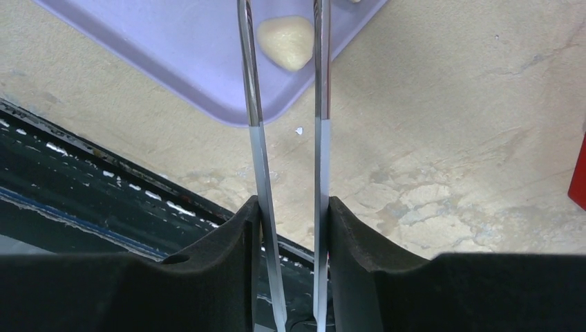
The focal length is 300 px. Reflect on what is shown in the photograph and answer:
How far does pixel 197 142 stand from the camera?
8.54 inches

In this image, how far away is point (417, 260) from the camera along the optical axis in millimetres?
74

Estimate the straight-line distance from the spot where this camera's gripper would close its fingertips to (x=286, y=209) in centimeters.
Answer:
11.5

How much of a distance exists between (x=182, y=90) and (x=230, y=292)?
0.15 metres

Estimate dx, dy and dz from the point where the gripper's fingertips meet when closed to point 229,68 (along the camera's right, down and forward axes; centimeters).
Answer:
(-4.1, -7.8, 3.4)

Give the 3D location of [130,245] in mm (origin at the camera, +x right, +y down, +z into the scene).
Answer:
(-150, 66, 265)

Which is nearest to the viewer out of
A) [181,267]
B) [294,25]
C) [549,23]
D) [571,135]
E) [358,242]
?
[181,267]

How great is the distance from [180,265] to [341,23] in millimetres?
157

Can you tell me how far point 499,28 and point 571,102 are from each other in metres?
0.09

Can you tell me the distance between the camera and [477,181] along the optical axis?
25.8cm

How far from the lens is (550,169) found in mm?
255

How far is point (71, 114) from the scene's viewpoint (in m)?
0.20

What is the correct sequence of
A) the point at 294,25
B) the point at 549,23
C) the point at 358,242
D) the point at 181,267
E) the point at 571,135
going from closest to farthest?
the point at 181,267, the point at 358,242, the point at 294,25, the point at 549,23, the point at 571,135

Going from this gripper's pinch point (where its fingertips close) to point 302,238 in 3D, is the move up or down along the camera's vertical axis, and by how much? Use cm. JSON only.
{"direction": "down", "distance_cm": 5.0}

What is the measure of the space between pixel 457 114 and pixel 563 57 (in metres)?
0.07

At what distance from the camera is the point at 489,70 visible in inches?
7.84

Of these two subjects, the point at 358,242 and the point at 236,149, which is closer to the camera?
the point at 358,242

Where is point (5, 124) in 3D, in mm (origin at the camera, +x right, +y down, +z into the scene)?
(-194, -31, 197)

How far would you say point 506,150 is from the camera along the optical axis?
240mm

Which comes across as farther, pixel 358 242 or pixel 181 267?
pixel 358 242

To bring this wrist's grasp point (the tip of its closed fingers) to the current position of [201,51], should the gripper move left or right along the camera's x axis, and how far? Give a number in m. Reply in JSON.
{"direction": "left", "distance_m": 0.056}

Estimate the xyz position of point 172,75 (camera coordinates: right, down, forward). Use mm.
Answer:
(-77, -58, 182)

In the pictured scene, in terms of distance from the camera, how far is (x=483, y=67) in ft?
0.65

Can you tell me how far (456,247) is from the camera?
312mm

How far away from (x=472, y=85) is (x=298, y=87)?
121 millimetres

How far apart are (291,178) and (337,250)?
13.9 centimetres
